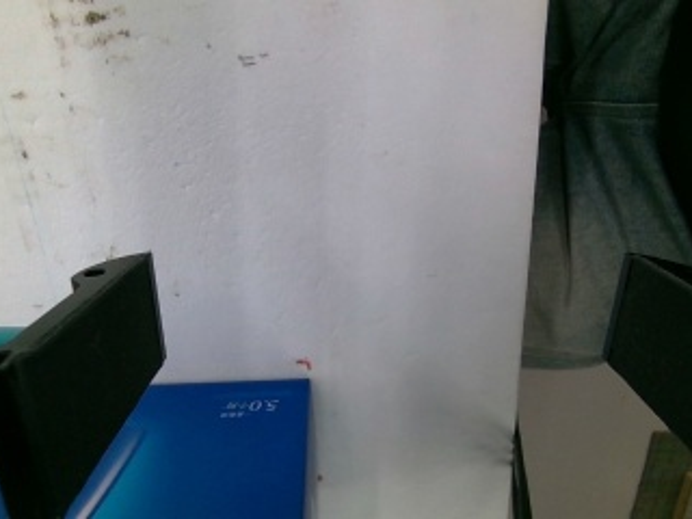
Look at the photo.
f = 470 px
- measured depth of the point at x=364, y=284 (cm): 29.7
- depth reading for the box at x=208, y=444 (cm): 25.7
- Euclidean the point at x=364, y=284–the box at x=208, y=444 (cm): 12.9
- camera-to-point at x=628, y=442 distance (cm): 122.7
